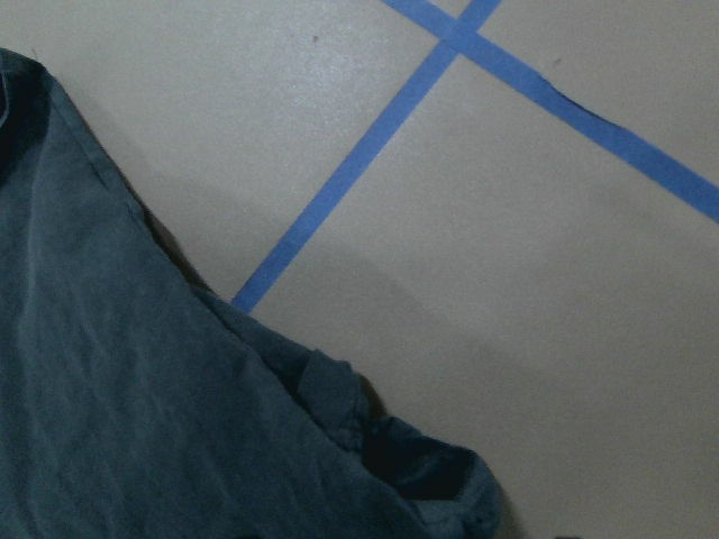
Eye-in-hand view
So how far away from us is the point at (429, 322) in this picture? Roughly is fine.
195 millimetres

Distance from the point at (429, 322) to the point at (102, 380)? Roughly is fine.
135 millimetres

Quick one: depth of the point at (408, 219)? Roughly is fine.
202 millimetres

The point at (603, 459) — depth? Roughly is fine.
171 millimetres

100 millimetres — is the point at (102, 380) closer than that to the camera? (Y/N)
N

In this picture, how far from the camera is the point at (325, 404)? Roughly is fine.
193 millimetres

